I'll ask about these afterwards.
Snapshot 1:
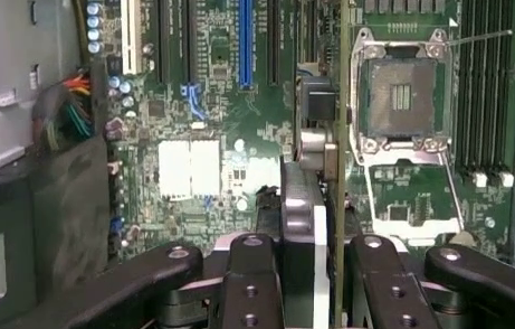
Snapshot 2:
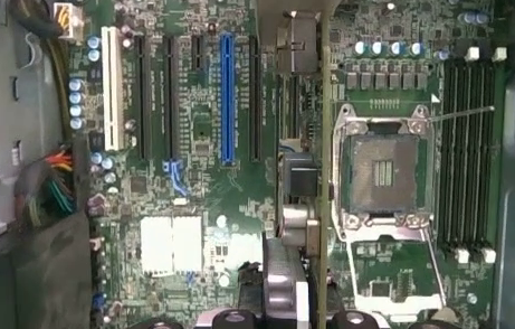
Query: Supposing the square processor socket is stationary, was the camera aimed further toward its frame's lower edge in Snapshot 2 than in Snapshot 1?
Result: no
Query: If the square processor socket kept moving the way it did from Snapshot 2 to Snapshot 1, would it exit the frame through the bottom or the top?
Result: the top
